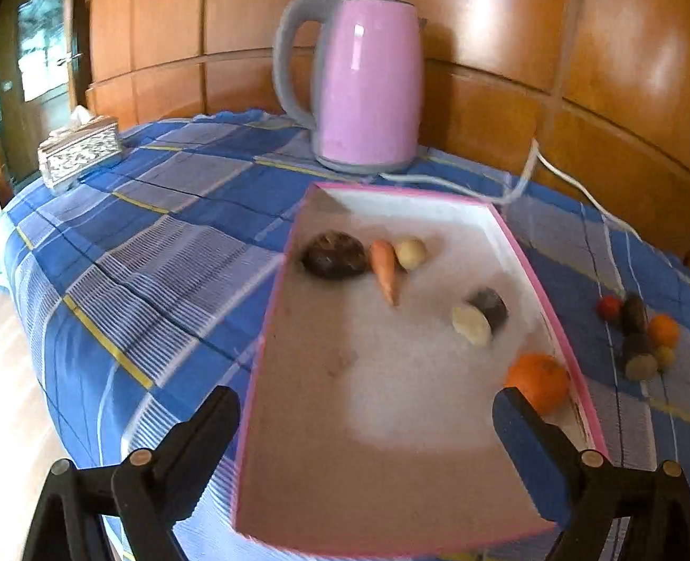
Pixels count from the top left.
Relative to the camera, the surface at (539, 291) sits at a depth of 8.4 inches.
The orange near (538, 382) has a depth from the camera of 5.9 inches.
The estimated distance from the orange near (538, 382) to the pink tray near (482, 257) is 6.1 inches.
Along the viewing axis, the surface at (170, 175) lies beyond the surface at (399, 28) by 4.9 inches.
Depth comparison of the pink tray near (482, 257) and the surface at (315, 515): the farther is the pink tray near (482, 257).
